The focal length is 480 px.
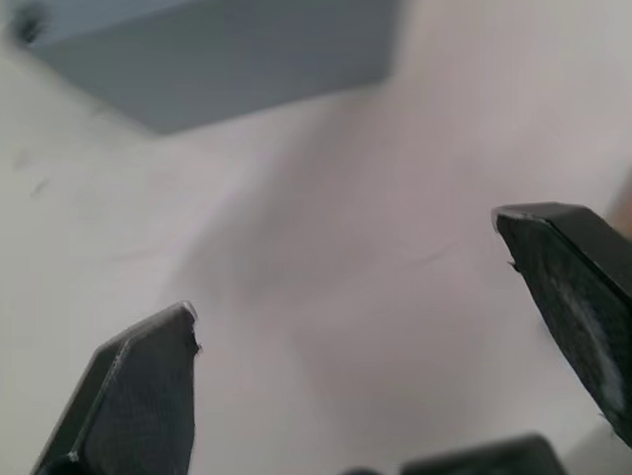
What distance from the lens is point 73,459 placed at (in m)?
0.061

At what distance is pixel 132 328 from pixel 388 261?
6.4 cm

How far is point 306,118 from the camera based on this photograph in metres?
0.130

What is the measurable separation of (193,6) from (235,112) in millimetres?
45

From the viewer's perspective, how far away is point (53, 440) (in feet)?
0.205

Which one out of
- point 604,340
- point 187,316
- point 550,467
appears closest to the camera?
point 550,467

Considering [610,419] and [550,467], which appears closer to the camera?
[550,467]

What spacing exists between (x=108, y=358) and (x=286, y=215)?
6.6 cm

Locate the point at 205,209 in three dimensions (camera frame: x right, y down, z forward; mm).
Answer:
(-31, -8, 134)

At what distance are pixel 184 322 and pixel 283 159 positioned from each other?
53mm

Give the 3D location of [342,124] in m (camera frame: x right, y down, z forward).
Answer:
(0.007, -0.030, 0.128)

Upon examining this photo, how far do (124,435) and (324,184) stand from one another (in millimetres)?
80

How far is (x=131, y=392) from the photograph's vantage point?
74mm

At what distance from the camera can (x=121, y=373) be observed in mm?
73

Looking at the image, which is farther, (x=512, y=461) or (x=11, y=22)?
(x=11, y=22)

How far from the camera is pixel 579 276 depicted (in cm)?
7.3

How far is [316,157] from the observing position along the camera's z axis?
129 mm

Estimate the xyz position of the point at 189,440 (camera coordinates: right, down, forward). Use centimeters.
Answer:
(-2.4, 3.9, 9.0)

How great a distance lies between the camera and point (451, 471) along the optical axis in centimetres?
4.7

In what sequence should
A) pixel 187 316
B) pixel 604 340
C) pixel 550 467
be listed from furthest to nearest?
pixel 187 316 → pixel 604 340 → pixel 550 467

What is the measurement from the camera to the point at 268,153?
132 mm

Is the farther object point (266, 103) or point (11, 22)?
point (266, 103)
